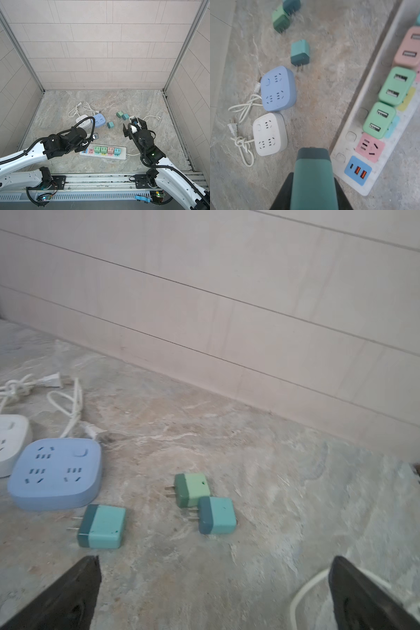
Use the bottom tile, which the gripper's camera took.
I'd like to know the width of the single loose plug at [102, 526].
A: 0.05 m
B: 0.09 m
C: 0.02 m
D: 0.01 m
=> A
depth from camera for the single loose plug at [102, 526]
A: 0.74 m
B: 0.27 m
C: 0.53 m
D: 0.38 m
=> B
